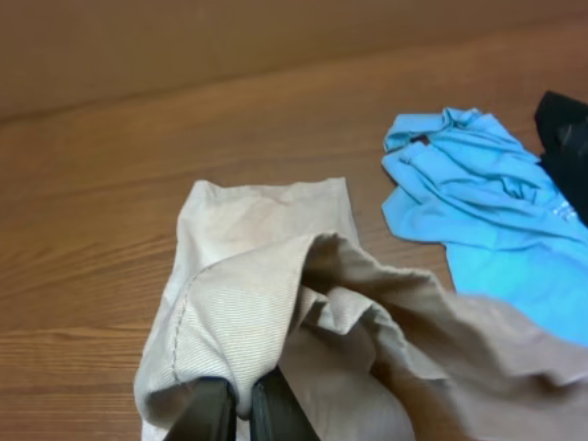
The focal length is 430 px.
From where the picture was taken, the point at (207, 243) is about 54.8 centimetres away.
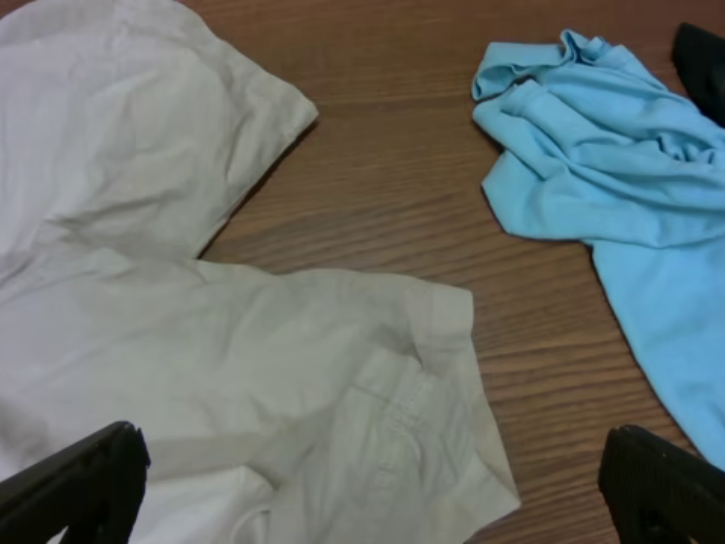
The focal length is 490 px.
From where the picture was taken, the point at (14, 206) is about 34.7 centimetres away.
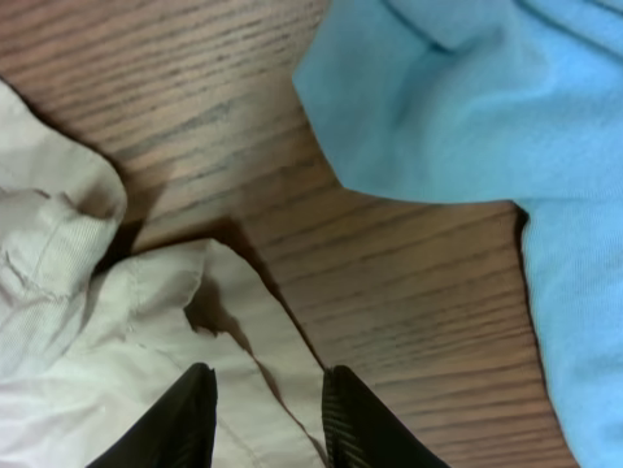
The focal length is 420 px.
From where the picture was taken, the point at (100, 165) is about 14.0 centimetres away.
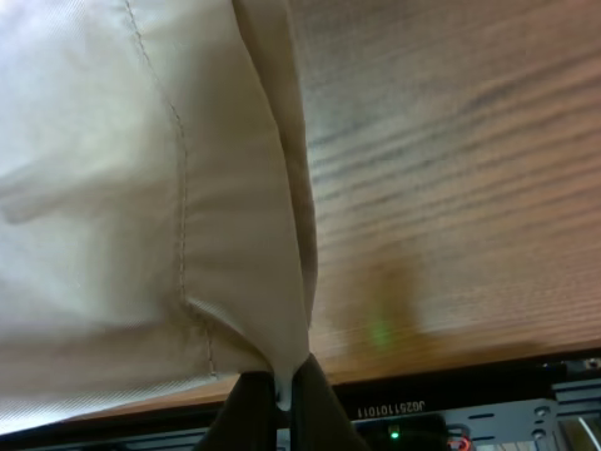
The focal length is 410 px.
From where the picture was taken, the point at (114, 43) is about 13.0 centimetres away.
